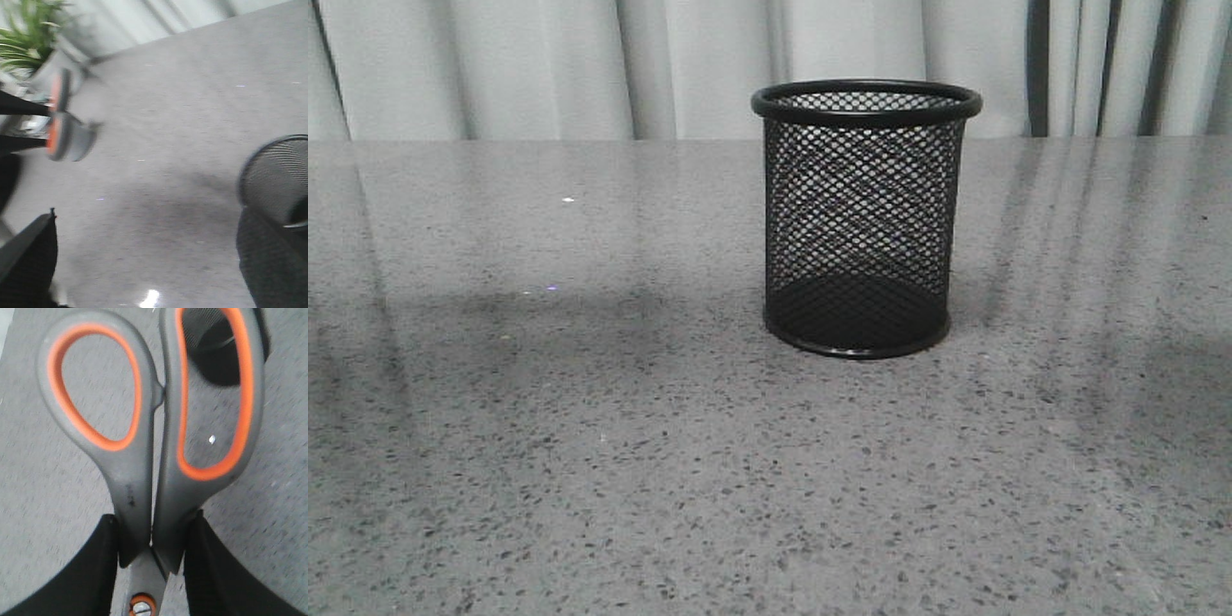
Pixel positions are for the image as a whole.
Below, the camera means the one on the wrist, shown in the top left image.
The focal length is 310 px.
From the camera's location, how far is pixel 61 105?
0.957 ft

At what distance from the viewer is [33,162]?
99.2 cm

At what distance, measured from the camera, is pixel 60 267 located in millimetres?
574

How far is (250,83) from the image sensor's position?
0.51 metres

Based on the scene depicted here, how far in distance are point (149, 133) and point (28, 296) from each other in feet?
1.80

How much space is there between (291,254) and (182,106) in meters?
0.54

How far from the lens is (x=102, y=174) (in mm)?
663

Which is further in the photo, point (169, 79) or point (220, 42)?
point (169, 79)

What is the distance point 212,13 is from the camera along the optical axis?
0.71 metres

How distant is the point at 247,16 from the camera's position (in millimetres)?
636

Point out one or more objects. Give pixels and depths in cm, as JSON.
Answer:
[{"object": "bucket", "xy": [297, 183], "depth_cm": 33.1}, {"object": "scissors", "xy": [65, 125], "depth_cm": 29.7}]

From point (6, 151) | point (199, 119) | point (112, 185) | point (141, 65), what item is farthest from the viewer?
point (141, 65)

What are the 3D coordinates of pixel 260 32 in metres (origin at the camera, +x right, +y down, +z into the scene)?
(0.193, -0.221, 0.575)

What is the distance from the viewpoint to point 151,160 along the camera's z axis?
574 mm

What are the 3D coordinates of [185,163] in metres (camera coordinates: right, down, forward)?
(0.050, 0.015, 0.507)

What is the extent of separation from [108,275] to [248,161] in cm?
29.7

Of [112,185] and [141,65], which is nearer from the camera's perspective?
[112,185]

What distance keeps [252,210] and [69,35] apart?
1.13 metres
